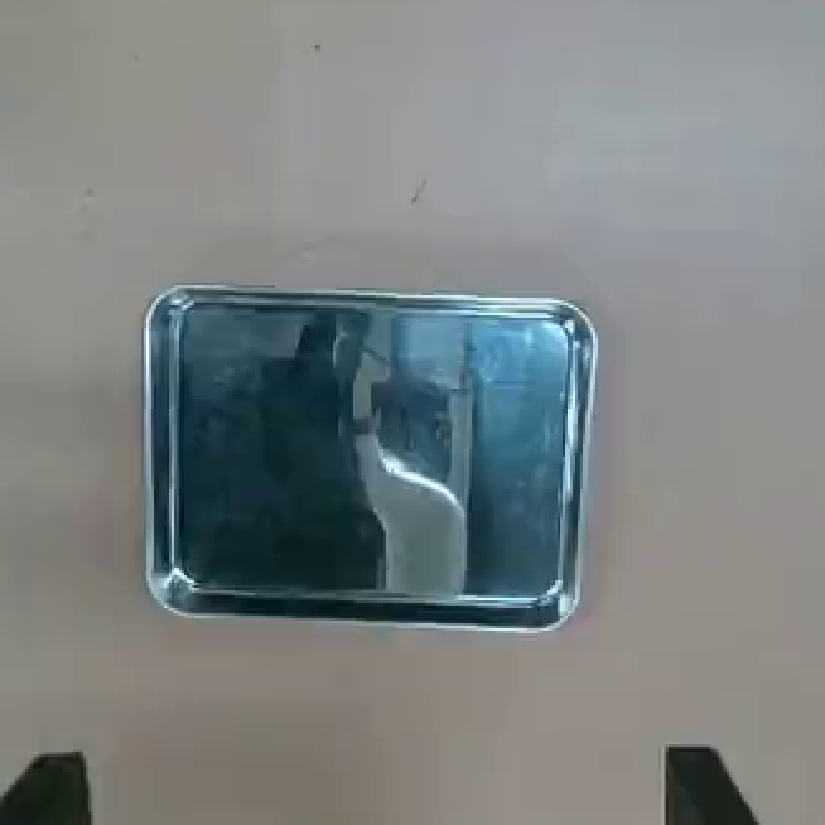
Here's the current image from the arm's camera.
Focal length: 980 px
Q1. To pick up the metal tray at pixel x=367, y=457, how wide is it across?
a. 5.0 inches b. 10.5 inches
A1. b

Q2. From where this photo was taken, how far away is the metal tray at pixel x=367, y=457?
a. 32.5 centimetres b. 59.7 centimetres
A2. b

